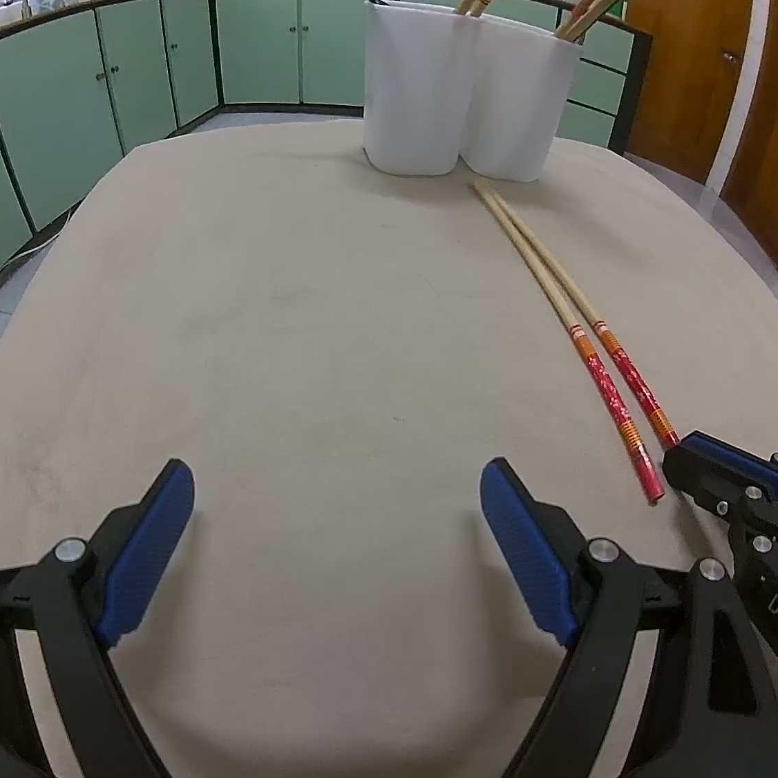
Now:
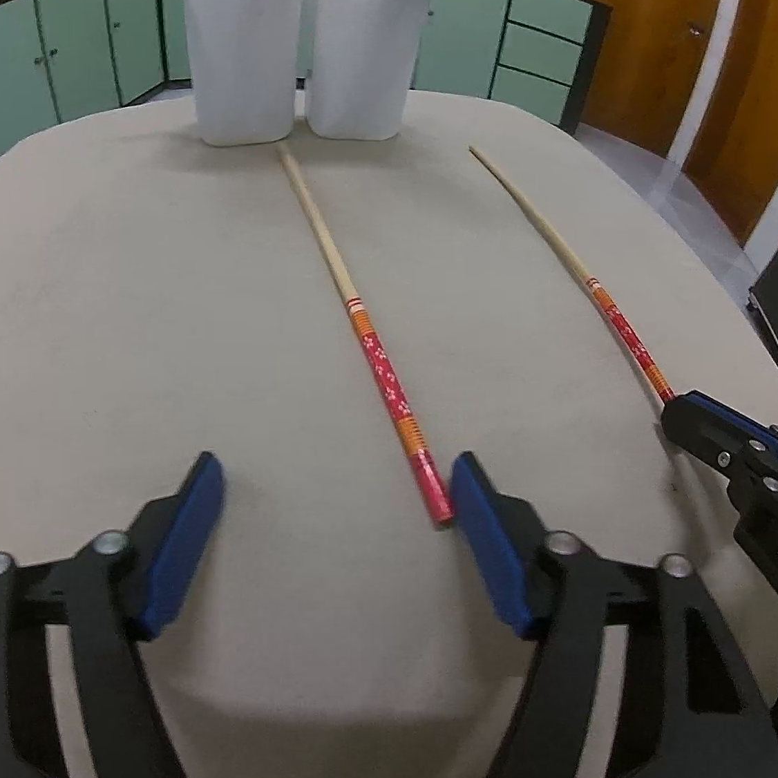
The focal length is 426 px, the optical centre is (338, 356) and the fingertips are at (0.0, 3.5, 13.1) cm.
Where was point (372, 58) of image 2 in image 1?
[535, 109]
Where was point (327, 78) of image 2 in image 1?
[494, 122]
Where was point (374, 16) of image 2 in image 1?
[542, 72]
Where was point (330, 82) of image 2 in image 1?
[497, 126]
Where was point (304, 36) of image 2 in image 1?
[480, 82]
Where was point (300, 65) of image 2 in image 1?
[472, 108]
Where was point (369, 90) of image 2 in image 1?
[529, 136]
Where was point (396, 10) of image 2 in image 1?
[558, 68]
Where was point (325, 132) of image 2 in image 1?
[484, 170]
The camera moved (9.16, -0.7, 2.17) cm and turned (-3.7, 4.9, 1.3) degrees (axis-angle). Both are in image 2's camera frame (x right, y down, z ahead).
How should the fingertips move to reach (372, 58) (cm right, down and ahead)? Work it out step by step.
In image 1: (535, 109)
Lens distortion: too large to triangulate
Estimated depth ≈ 21.4 cm
Right of the camera ≈ 2.1 cm
Down from the camera ≈ -18.3 cm
Offset = (right, down, depth) - fingertips = (2.1, -18.3, 21.4) - (0.0, 3.5, 13.1) = (2.1, -21.8, 8.3) cm
If I closed now, would that point be between the fingertips? no
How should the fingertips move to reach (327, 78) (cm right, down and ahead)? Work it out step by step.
In image 1: (494, 122)
Lens distortion: too large to triangulate
Estimated depth ≈ 22.7 cm
Right of the camera ≈ -0.7 cm
Down from the camera ≈ -17.5 cm
Offset = (right, down, depth) - fingertips = (-0.7, -17.5, 22.7) - (0.0, 3.5, 13.1) = (-0.7, -21.0, 9.6) cm
If I closed now, would that point be between the fingertips? no
